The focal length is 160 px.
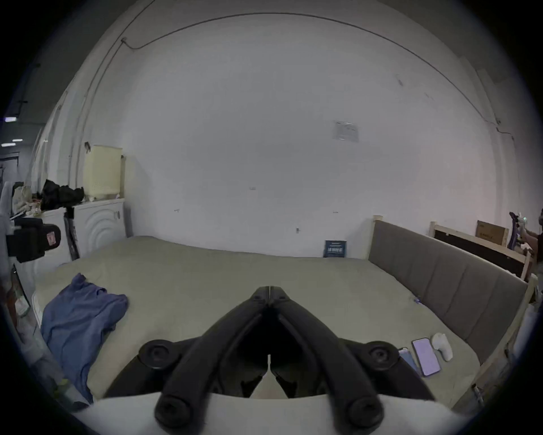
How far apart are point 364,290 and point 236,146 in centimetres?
119.4

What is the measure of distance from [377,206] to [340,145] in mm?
541

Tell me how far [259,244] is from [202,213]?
19.30 inches

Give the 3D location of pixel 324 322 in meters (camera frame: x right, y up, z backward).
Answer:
(0.188, -0.370, -0.475)

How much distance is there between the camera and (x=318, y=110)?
0.992 meters

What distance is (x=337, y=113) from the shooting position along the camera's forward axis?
3.236ft

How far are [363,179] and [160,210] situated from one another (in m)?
1.673

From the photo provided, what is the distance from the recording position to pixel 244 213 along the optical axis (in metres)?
1.139

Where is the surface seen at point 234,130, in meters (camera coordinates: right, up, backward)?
(-0.269, 0.639, -1.052)

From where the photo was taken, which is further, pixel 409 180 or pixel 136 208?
pixel 136 208

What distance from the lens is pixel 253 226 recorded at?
1149mm

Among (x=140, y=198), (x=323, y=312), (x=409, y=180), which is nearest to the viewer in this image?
(x=323, y=312)

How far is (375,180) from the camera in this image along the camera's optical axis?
1.050 meters

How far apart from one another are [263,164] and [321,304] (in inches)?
36.21

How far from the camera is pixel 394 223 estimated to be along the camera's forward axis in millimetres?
1085

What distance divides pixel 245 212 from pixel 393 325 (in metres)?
1.073

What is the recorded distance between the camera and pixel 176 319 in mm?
419

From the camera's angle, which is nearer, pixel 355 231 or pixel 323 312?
pixel 323 312

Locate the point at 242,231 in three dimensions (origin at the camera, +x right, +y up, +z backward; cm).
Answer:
(-21.2, -10.1, -115.9)

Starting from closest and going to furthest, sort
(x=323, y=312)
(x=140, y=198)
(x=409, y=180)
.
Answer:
(x=323, y=312) → (x=409, y=180) → (x=140, y=198)

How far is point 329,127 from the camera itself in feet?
3.317

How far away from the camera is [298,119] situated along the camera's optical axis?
101.5cm
